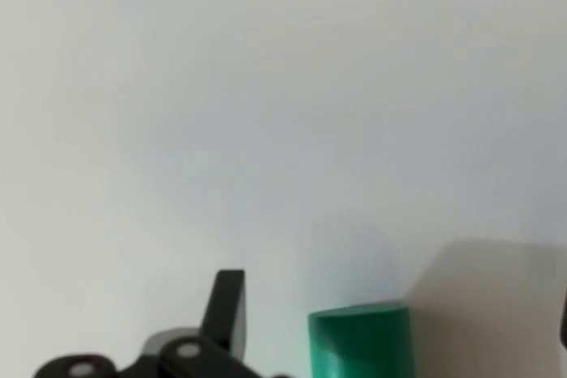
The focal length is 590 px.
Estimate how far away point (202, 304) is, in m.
0.188
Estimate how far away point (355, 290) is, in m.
0.184
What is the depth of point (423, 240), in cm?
18.3
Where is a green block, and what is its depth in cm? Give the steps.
Location: (362, 357)
Edges: (313, 373), (413, 363)
Size in the image = √((413 - 313)² + (373 - 363)²) = 100 px
Actual size ≈ 2.7 cm
Depth = focal length · actual size / size in the image = 590 · 2.7 / 100 = 15.9 cm
